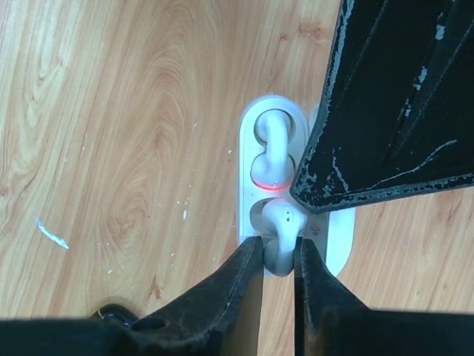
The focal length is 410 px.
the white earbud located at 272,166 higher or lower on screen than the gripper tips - Higher.
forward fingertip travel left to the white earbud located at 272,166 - 1.4 centimeters.
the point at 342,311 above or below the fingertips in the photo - Below.
